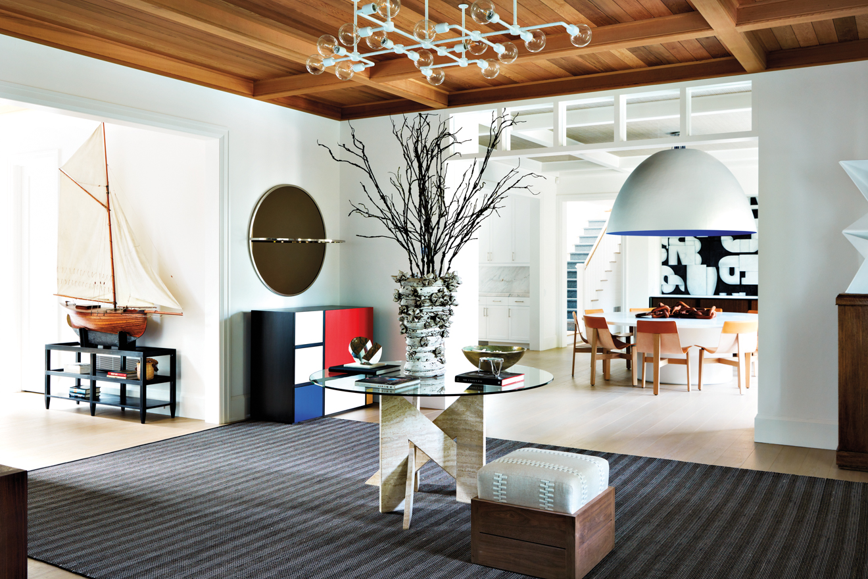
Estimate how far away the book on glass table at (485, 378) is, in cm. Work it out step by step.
Edge pixels: (454, 376), (523, 379)
Actual size ≈ 32.0 cm
Size in the image = √((523 - 454)² + (379 - 376)²) = 69 px
Focal length ≈ 740 px
Depth = focal length × actual size / size in the image = 740 × 32.0 / 69 = 343.2 cm
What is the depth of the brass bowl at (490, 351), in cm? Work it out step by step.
Edge pixels: (461, 350), (524, 352)
Actual size ≈ 31.7 cm
Size in the image = √((524 - 461)² + (352 - 350)²) = 63 px
Depth = focal length × actual size / size in the image = 740 × 31.7 / 63 = 372.3 cm
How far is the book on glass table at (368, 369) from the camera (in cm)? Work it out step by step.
Edge pixels: (327, 369), (399, 368)
Actual size ≈ 37.1 cm
Size in the image = √((399 - 327)² + (369 - 368)²) = 72 px
Depth = focal length × actual size / size in the image = 740 × 37.1 / 72 = 381.3 cm
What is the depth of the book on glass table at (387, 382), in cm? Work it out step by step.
Edge pixels: (355, 381), (418, 383)
Actual size ≈ 29.7 cm
Size in the image = √((418 - 355)² + (383 - 381)²) = 63 px
Depth = focal length × actual size / size in the image = 740 × 29.7 / 63 = 348.9 cm
